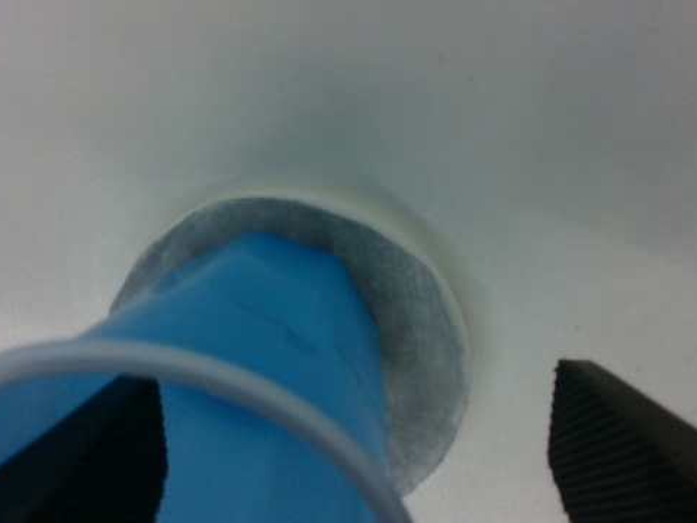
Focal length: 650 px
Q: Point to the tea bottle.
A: Not in this picture
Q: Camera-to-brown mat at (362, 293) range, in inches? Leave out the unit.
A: Not in view
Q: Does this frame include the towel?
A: No
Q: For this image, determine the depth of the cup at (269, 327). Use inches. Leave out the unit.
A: 5.5
